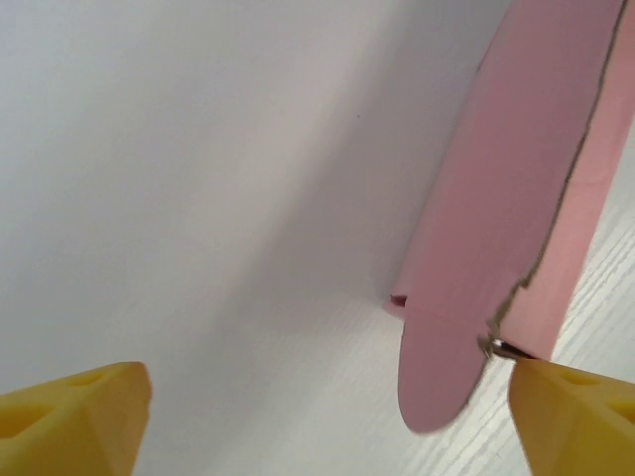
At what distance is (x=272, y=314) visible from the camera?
0.227 meters

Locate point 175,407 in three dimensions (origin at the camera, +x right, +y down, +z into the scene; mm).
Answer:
(-83, 100, 229)

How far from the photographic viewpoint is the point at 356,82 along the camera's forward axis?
0.235m

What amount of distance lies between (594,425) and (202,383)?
0.205 m

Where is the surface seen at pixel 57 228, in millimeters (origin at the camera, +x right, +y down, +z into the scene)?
(-168, -6, 251)

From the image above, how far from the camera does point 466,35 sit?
0.229 metres

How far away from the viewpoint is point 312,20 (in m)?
0.243

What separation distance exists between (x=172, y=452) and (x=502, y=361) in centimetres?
19.6

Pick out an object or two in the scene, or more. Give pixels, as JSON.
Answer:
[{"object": "box", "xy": [506, 197]}]

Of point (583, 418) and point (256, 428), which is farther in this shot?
point (256, 428)

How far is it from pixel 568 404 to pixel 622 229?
18.3cm

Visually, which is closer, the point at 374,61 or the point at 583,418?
the point at 583,418

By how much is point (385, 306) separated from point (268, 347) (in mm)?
71

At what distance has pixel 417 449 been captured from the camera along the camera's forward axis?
8.24 inches

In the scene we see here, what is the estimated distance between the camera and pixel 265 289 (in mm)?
229

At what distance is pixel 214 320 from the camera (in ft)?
0.759

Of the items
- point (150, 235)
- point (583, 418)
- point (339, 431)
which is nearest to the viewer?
point (583, 418)

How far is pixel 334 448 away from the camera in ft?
0.705
